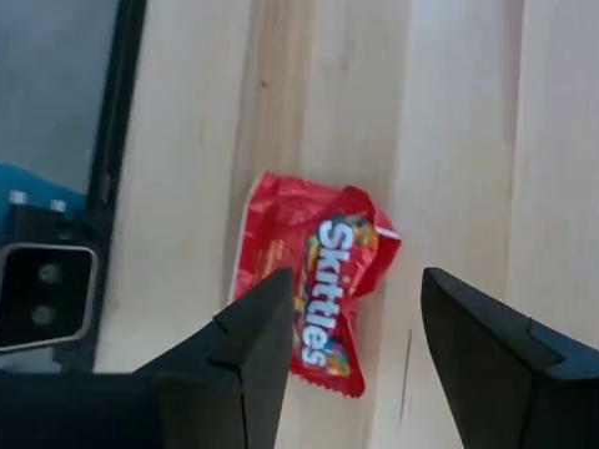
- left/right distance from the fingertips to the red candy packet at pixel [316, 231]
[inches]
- left 0.6 in
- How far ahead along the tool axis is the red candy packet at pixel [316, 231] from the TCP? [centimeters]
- 5.7 cm
